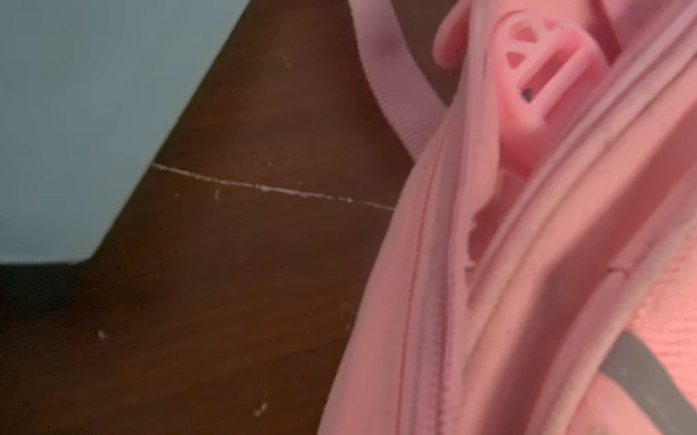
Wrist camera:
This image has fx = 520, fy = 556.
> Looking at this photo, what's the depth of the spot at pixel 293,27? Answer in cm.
Roughly 18.0 cm.
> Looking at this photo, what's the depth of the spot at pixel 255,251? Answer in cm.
Roughly 15.9 cm.
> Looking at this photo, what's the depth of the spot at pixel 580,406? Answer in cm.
Roughly 9.5 cm.
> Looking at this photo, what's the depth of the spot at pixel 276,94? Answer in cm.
Roughly 17.3 cm.
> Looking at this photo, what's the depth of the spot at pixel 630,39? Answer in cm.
Roughly 13.2 cm.
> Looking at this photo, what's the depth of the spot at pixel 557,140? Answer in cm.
Roughly 11.6 cm.
